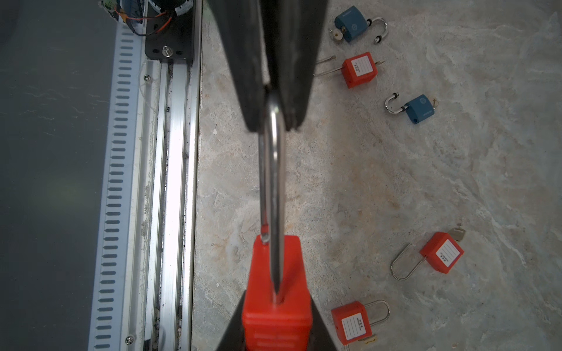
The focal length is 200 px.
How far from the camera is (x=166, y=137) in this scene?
1.014 feet

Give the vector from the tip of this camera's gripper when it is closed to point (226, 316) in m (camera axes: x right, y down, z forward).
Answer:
(-0.063, 0.122, 0.192)

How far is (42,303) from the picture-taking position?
0.264m

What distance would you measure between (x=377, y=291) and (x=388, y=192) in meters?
0.149

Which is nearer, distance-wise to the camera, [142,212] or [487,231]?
[142,212]

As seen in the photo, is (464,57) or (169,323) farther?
(464,57)

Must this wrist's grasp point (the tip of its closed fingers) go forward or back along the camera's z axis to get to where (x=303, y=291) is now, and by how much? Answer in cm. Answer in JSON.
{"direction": "back", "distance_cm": 2.9}

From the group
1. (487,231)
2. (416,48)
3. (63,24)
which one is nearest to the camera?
(63,24)

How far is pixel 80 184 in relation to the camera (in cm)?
28.3

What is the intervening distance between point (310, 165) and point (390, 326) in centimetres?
26.6

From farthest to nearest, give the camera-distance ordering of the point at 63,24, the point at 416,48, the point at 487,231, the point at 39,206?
1. the point at 416,48
2. the point at 487,231
3. the point at 63,24
4. the point at 39,206

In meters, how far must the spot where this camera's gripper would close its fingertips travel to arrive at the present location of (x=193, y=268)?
0.233

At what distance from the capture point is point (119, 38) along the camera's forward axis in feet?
1.020

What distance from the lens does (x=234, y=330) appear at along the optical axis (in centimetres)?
6.7

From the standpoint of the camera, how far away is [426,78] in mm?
356

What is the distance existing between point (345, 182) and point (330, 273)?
5.31 inches

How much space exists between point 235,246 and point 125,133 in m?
0.229

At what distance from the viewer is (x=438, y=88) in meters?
0.356

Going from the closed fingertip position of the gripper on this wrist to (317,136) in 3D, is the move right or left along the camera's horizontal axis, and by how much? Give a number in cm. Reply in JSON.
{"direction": "right", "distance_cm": 7.8}

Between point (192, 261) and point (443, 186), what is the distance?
0.426 m

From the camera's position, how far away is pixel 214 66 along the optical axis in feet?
1.065

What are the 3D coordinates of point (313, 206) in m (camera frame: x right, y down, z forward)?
(0.068, 0.026, 0.314)

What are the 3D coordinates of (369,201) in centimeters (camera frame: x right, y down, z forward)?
(16.2, 1.9, 32.3)

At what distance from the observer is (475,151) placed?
1.147ft

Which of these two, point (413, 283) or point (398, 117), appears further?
point (398, 117)

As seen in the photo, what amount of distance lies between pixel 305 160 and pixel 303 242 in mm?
122

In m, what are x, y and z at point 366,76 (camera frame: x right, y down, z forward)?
(0.156, -0.174, 0.323)
